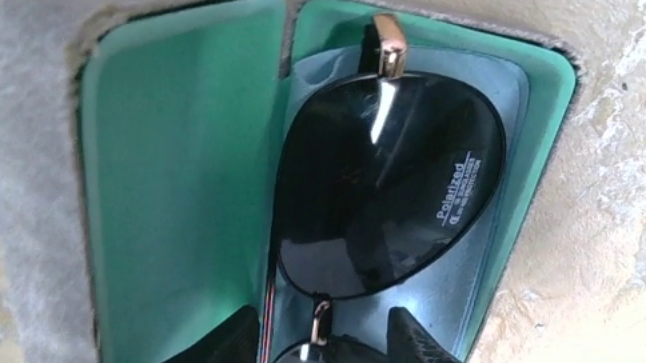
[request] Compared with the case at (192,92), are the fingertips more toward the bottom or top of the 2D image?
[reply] Bottom.
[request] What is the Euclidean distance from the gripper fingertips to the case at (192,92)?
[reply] Roughly 8.4 cm.
